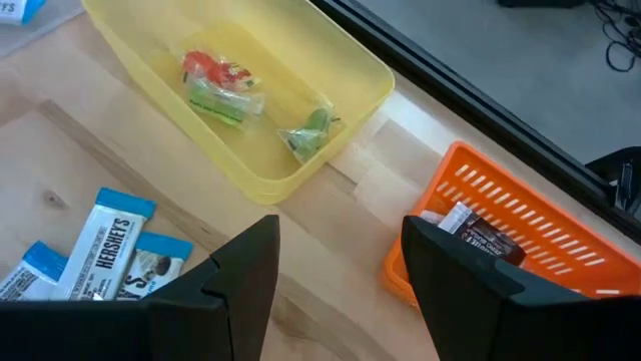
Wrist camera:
Q1. Give me the range from the camera to the surface at (345, 272).
A1. Estimated at 23.0 cm.

Q2. More than 10 cm between the camera and the surface at (465, 267)?
A2. no

Q3. How far is the surface at (329, 288) from where the picture was taken?
A3. It's about 22.3 cm away.

Q4. farther from camera: the surface at (472, 334) or the surface at (459, 179)?
A4. That would be the surface at (459, 179).

Q5. How far off is the surface at (516, 70) from the surface at (329, 288)?
A5. Roughly 187.8 cm.

Q6. Taking depth into account, what's the distance between the surface at (345, 272) and the surface at (465, 267)?
A6. Approximately 16.5 cm.

Q7. What's the distance from my viewpoint to the surface at (516, 70)?
A7. 167.2 cm, roughly.

